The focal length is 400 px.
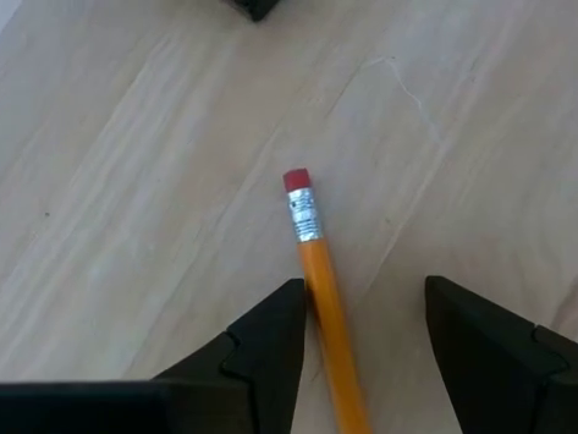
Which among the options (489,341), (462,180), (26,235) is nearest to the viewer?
(489,341)

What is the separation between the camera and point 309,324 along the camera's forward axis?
0.089 meters

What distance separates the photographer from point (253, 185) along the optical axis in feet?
0.301

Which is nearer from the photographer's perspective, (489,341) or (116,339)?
(489,341)

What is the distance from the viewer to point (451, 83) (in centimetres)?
8.3

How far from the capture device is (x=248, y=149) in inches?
3.63

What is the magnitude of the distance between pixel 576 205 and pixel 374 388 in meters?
0.058

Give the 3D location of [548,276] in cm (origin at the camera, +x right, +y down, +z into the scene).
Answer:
(5.5, 1.3, 7.8)

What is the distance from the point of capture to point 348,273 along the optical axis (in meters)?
0.087

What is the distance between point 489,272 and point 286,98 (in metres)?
0.059

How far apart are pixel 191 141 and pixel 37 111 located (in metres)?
0.041

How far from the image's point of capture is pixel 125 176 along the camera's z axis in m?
0.098

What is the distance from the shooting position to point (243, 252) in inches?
3.62

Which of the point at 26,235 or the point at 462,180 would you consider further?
the point at 26,235

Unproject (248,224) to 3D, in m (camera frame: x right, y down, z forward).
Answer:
(-0.009, 0.002, 0.092)

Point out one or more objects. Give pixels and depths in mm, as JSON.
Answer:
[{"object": "orange pencil", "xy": [321, 279], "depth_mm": 85}, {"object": "worktop", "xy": [117, 181], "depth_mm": 99}]

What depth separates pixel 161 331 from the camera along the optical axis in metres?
0.096
